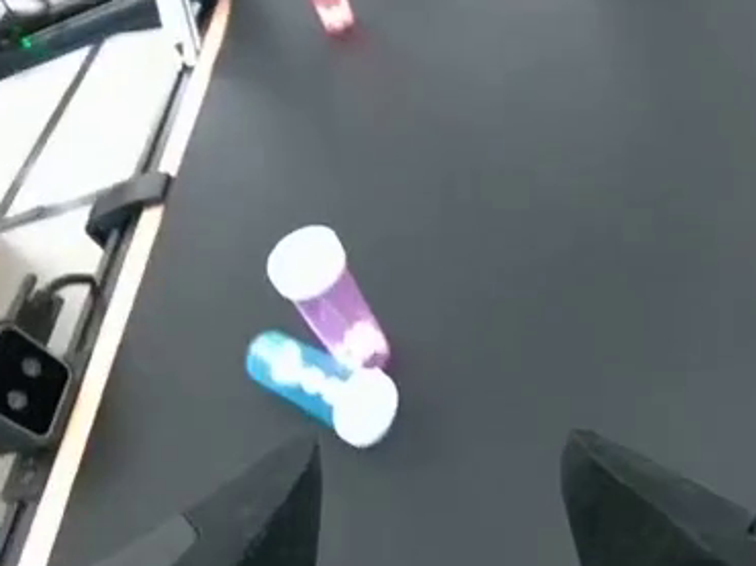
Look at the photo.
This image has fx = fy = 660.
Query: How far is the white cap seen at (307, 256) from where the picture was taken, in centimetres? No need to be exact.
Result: Depth: 23 cm.
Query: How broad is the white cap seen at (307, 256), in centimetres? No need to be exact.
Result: About 3 cm.
